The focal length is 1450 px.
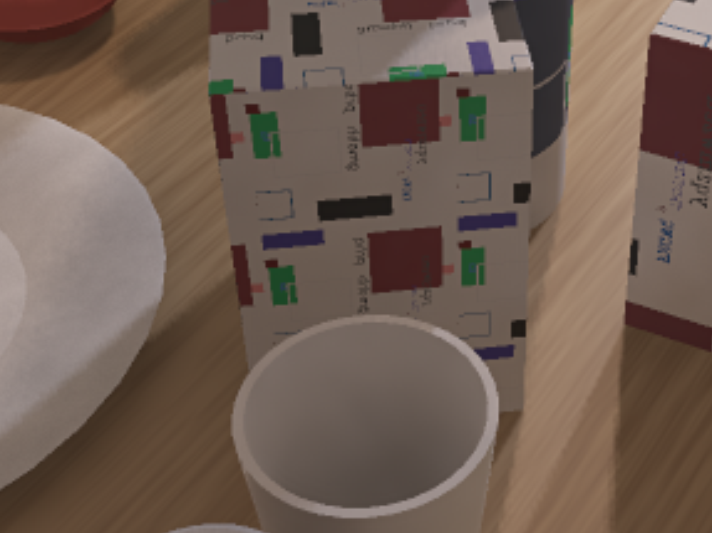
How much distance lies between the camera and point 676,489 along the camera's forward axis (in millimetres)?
513

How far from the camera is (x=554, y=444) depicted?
53.2 centimetres

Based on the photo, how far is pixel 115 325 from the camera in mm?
572

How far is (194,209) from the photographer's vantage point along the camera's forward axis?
0.64m

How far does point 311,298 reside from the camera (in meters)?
0.50

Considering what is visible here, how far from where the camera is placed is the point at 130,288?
587mm

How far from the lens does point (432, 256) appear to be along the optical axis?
0.49 meters

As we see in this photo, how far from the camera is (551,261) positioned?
1.977 feet

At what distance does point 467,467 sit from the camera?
387 millimetres
